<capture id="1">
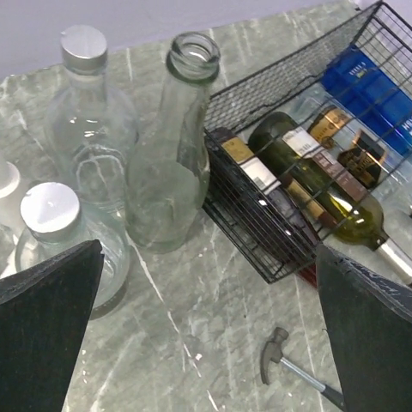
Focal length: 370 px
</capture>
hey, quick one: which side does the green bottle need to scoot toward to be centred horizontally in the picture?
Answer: Left.
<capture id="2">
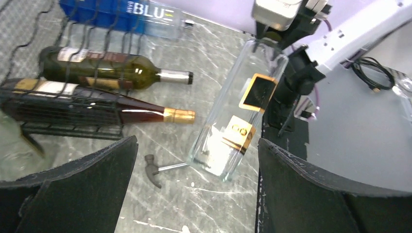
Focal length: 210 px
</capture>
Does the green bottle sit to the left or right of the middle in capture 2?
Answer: Left.
